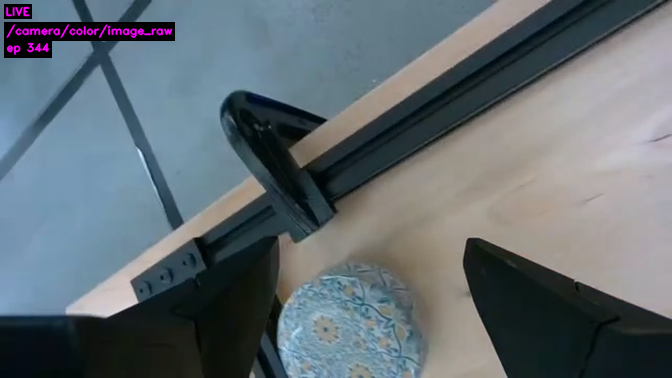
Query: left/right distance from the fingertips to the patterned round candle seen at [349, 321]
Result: left 0.6 centimetres
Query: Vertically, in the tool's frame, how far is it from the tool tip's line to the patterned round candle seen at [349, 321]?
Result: down 4.2 centimetres
